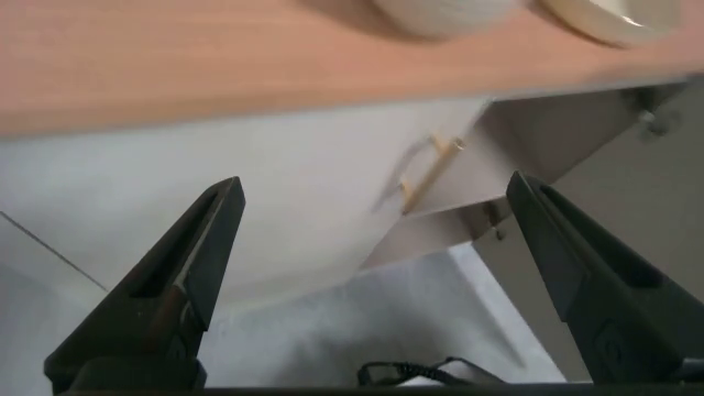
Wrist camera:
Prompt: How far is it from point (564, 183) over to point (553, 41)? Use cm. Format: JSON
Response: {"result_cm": 52.3}

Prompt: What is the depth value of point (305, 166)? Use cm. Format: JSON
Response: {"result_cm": 26.4}

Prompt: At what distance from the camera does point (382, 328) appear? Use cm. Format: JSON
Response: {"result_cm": 89.3}

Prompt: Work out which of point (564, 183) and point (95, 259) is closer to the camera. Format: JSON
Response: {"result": "point (95, 259)"}

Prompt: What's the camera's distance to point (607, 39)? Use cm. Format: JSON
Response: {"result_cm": 26.7}

